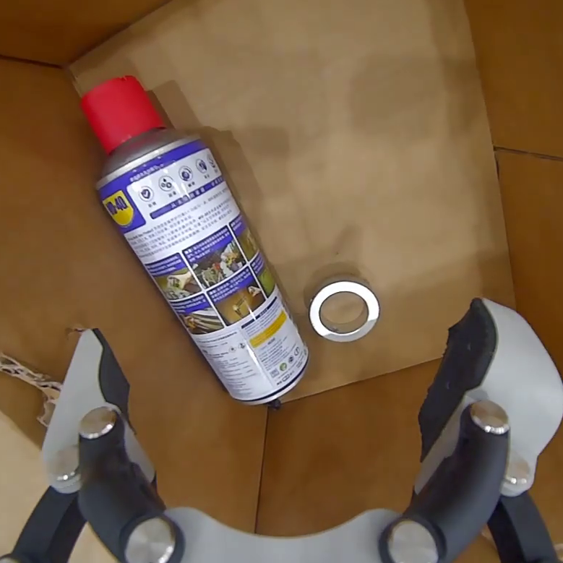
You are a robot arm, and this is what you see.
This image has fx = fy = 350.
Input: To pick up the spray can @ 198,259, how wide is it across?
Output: It's about 0.060 m across.
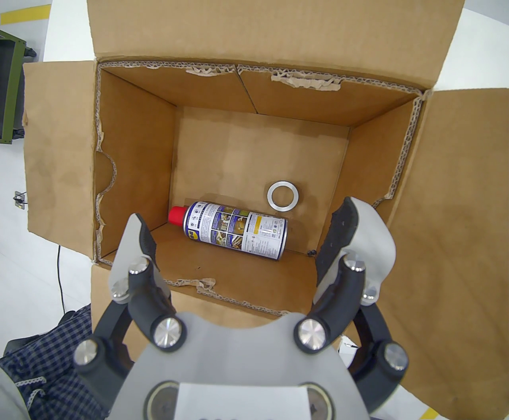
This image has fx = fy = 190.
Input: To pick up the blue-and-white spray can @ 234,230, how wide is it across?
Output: It's about 0.062 m across.
